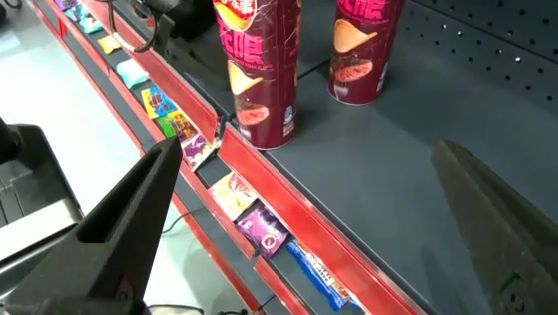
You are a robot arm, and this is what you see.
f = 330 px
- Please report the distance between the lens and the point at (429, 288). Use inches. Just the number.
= 10.3
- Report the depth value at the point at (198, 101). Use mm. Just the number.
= 417
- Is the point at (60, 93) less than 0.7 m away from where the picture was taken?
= No.
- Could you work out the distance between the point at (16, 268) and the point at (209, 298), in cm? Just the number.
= 79.2
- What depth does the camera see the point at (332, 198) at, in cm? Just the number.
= 31.7
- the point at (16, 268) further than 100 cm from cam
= No.
